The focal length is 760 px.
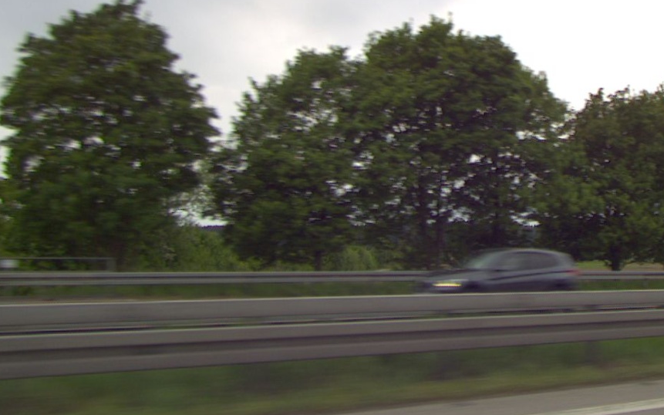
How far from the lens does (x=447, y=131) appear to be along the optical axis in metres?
33.3

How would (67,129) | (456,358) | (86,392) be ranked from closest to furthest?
(86,392) → (456,358) → (67,129)

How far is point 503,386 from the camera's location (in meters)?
7.37

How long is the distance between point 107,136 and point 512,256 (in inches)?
790

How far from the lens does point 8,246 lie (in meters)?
52.5

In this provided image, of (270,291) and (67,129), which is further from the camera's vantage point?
(67,129)

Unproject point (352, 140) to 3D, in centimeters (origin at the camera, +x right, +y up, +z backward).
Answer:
(81, 234, -2822)

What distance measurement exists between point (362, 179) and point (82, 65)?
999 centimetres

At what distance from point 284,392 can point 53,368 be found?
2008 mm

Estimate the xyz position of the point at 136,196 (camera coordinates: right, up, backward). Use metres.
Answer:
(-6.34, 0.31, -26.51)

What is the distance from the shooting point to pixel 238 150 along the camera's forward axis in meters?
30.9

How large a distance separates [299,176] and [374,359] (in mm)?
21084

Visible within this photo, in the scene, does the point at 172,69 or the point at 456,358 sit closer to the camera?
the point at 456,358

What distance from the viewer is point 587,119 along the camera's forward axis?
37.6 metres

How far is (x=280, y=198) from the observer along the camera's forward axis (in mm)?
28527

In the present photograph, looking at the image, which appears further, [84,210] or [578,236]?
[578,236]

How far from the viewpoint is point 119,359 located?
20.9 ft

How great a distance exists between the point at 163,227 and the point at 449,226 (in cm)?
1162

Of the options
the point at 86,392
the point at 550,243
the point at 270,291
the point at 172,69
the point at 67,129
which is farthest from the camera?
the point at 550,243

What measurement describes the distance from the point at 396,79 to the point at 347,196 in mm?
5154

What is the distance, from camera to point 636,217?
107ft

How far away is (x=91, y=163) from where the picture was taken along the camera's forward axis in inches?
1024

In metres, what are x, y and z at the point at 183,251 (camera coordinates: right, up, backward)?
(-13.40, -4.02, -72.89)
